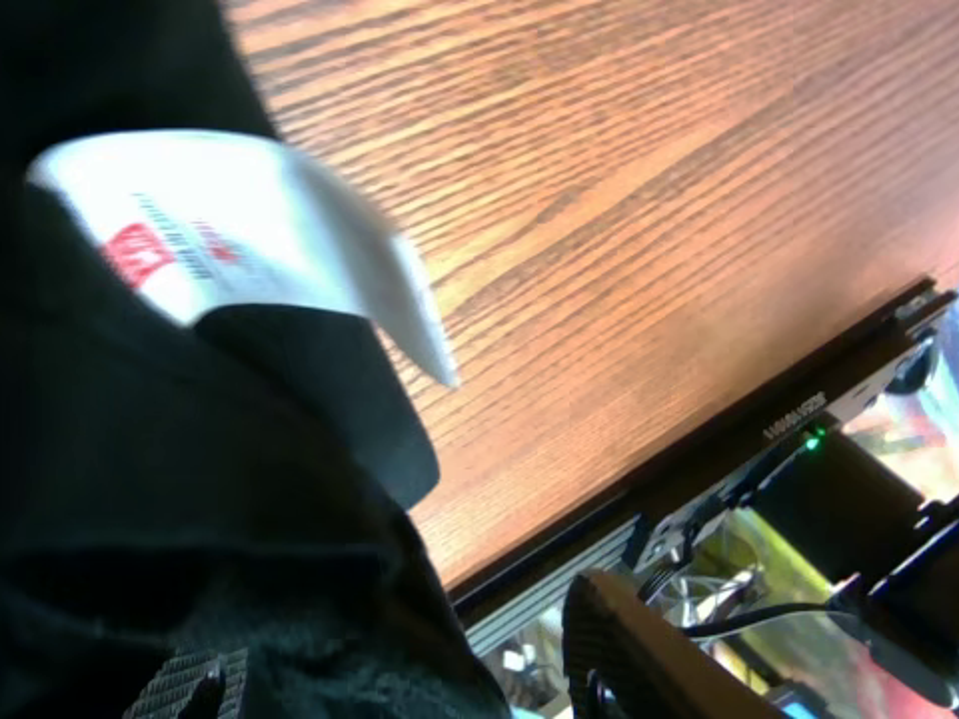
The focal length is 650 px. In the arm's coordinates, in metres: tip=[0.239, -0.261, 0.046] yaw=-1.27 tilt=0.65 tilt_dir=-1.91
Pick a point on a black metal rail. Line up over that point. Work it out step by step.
Black metal rail: at (710, 464)
Where the gripper would land: (269, 369)
Gap right in the image ≈ 0.202 m
Gap up in the image ≈ -0.178 m
Image right, in the arm's axes = (cos(yaw), sin(yaw)) = (cos(-1.27), sin(-1.27)) = (0.296, -0.955)
Image up, in the arm's axes = (-sin(yaw), cos(yaw)) = (0.955, 0.296)
Move = gap right × image right + gap up × image up = 0.202 × (0.296, -0.955) + (-0.178) × (0.955, 0.296) = (-0.110, -0.246) m
New position = tip + move = (0.239, -0.261) + (-0.110, -0.246) = (0.129, -0.507) m
Distance to move = √((-0.110)² + (-0.246)²) = 0.269 m
Lined up before the move (within 0.02 m)? 0.269 ≥ 0.02, so no
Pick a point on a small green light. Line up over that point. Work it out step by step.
Small green light: at (812, 444)
Where the gripper would land: (269, 369)
Gap right in the image ≈ 0.254 m
Gap up in the image ≈ -0.175 m
Image right, in the arm's axes = (cos(yaw), sin(yaw)) = (cos(-1.27), sin(-1.27)) = (0.296, -0.955)
Image up, in the arm's axes = (-sin(yaw), cos(yaw)) = (0.955, 0.296)
Move = gap right × image right + gap up × image up = 0.254 × (0.296, -0.955) + (-0.175) × (0.955, 0.296) = (-0.092, -0.294) m
New position = tip + move = (0.239, -0.261) + (-0.092, -0.294) = (0.147, -0.555) m
Distance to move = √((-0.092)² + (-0.294)²) = 0.308 m
Lined up before the move (within 0.02 m)? 0.308 ≥ 0.02, so no
